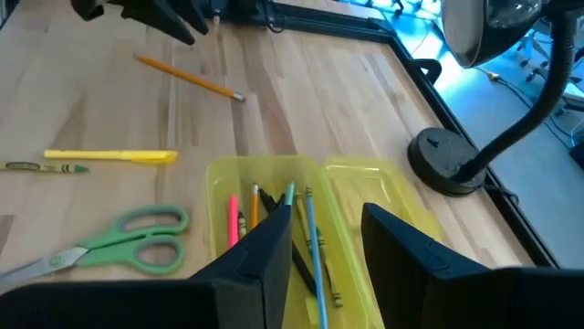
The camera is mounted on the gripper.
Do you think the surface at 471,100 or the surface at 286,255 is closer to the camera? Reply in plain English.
For the surface at 471,100 versus the surface at 286,255, closer to the camera is the surface at 286,255.

